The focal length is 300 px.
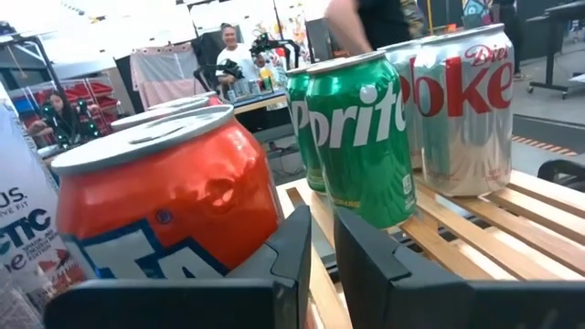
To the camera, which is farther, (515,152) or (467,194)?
(515,152)

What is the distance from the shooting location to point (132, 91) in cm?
451.7

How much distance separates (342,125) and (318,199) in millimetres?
118

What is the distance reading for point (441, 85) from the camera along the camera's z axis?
205mm

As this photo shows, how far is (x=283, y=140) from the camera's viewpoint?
3.164m

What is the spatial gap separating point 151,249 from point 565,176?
643 mm

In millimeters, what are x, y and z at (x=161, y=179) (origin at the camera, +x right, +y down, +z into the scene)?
(-37, 3, 81)

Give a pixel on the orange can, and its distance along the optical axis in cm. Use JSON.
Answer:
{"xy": [169, 196], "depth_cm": 8.0}

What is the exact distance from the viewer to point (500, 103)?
0.200 metres

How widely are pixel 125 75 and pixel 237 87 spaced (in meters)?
2.389

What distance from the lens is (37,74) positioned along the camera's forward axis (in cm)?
429.6

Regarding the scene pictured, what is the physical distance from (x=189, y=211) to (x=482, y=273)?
163mm

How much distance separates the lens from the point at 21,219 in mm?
152

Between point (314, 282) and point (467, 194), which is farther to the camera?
point (467, 194)

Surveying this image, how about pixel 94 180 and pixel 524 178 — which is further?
pixel 524 178

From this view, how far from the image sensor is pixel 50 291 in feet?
0.528

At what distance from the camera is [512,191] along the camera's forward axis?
0.747ft

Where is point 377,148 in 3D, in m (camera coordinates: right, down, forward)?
(0.053, -0.012, 0.188)
